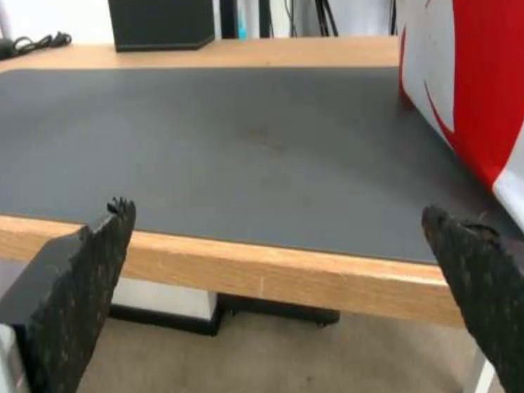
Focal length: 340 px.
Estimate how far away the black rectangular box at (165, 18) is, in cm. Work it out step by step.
Actual span ~ 22.7 cm
Edges: (111, 22), (213, 15)
Span in the image = sqrt((213 - 111)**2 + (22 - 15)**2) = 102 px
Distance from the camera = focal length * actual span / span in the image = 340 * 22.7 / 102 = 75.7 cm
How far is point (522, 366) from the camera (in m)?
0.083
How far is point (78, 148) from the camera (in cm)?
37.7
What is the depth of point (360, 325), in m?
1.205
